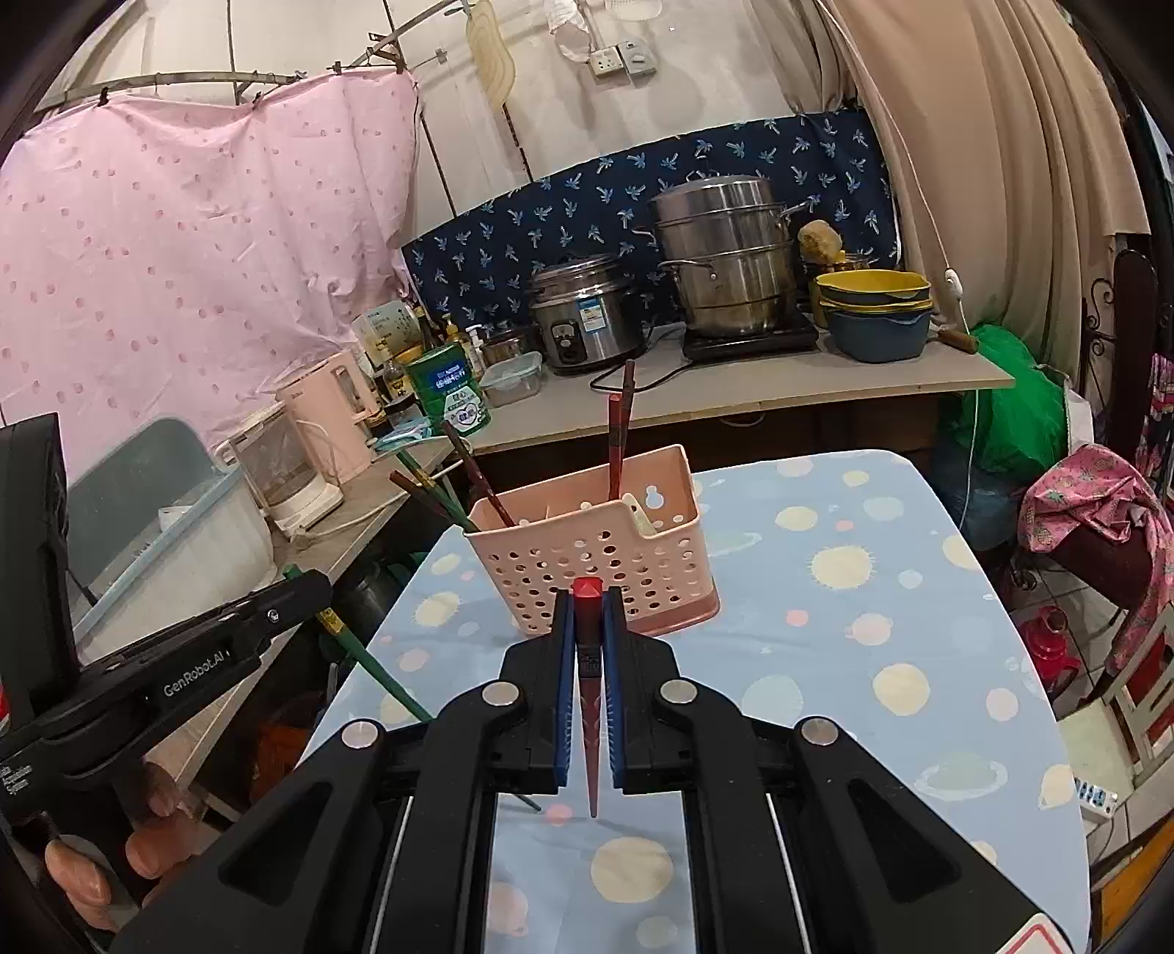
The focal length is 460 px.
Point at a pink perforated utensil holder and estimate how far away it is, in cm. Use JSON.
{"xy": [572, 531], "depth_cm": 34.1}
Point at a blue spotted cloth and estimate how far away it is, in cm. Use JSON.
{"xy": [475, 263], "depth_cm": 123.6}
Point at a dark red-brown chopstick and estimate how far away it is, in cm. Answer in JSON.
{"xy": [478, 481], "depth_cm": 39.3}
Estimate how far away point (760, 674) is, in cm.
32.1
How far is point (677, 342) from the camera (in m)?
1.078
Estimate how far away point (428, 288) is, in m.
1.317
